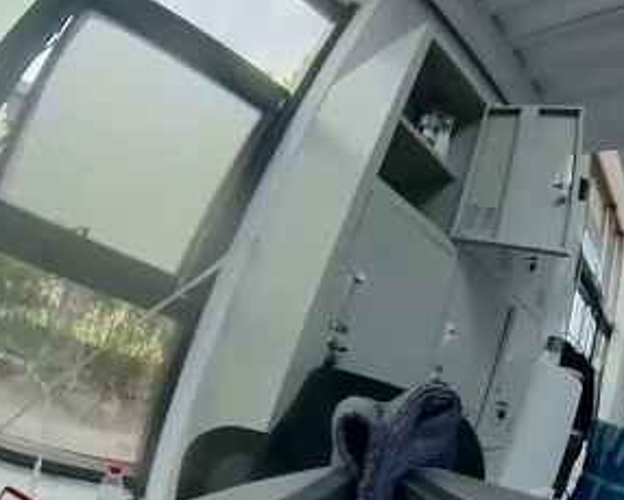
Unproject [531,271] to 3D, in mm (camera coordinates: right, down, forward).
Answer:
(699, 51, 920)

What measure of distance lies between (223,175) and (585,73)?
202.9 centimetres

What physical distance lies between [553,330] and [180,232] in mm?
1487

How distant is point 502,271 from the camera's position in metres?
0.83

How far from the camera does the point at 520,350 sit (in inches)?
34.51

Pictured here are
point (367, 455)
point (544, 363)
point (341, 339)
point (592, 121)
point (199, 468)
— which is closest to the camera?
point (367, 455)

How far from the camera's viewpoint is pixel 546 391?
95.7 cm

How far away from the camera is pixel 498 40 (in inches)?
61.12

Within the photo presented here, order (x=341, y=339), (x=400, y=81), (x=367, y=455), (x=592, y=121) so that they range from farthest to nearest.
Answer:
(x=592, y=121) → (x=400, y=81) → (x=341, y=339) → (x=367, y=455)

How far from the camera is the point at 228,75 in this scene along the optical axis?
48.84 inches

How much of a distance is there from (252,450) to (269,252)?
452 millimetres

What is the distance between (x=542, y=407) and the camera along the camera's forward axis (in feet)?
3.10

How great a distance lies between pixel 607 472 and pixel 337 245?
253.8 cm

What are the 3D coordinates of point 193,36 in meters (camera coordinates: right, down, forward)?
(-0.453, -0.796, 1.151)

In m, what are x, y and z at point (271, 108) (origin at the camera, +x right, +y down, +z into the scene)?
(-0.169, -0.570, 1.327)

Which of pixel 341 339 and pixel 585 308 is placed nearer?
pixel 341 339

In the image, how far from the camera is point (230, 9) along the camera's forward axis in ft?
4.25

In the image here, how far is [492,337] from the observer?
31.05 inches

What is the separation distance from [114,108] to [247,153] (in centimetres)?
50.6

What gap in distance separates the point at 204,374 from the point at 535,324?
1048 millimetres

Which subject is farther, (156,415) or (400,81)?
(156,415)

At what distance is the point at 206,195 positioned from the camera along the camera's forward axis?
125.2cm
